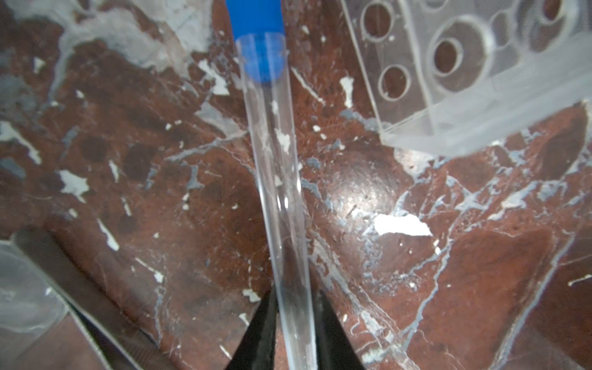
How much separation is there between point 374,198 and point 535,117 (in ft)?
0.232

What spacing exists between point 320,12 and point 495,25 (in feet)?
0.202

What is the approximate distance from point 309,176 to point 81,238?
9.5 cm

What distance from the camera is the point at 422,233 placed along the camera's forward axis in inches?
3.68

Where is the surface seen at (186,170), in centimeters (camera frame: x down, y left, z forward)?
(-0.5, 4.2, 8.0)

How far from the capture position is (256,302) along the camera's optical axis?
0.317 feet

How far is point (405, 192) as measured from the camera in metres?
0.088

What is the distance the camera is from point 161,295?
93mm

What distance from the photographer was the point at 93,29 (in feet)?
0.220

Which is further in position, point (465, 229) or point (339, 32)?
point (465, 229)

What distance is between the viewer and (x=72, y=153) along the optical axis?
0.249 feet

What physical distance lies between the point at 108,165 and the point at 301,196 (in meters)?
0.074

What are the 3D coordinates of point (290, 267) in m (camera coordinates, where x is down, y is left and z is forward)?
(0.034, 0.002, 0.092)

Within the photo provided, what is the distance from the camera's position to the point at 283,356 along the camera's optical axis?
0.347 ft

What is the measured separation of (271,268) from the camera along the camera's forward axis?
93mm

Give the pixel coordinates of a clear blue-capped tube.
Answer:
[278, 179]
